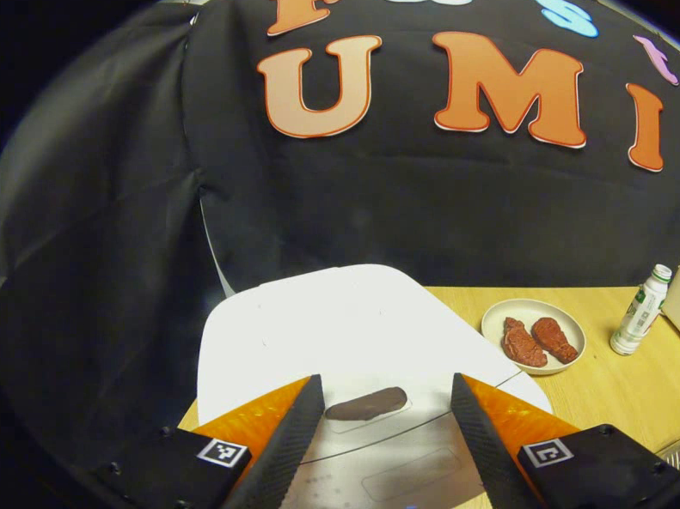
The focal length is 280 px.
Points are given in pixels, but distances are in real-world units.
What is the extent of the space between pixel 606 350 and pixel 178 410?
1.15 metres

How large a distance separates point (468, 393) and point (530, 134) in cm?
55.4

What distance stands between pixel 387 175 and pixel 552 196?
363mm

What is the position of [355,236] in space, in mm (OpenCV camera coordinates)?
(35, -47, 633)

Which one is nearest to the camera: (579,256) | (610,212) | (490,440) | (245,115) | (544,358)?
(490,440)

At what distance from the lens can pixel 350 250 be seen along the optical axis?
65.7 cm

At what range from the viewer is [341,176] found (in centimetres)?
57.0

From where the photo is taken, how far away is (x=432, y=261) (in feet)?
2.00

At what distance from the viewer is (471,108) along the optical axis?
0.42 metres

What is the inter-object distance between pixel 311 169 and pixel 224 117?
1.046 feet

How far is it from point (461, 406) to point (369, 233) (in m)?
0.52

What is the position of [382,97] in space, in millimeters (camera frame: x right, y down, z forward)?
(67, -358, 463)

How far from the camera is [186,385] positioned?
689 millimetres

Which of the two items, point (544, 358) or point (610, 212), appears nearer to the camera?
point (544, 358)

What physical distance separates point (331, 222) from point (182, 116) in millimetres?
582

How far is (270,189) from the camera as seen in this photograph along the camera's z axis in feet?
2.14

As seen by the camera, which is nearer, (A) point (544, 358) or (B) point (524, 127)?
(A) point (544, 358)

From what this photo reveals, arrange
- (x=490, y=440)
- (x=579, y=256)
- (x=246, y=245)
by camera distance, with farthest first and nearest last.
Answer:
(x=246, y=245)
(x=579, y=256)
(x=490, y=440)

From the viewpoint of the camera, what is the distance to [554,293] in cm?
48.3

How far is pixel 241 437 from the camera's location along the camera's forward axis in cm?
8.2

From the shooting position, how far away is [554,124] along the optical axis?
0.37m

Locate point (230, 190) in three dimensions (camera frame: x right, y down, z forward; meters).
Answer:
(-0.304, -0.200, 0.697)

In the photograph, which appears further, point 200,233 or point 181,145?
point 200,233
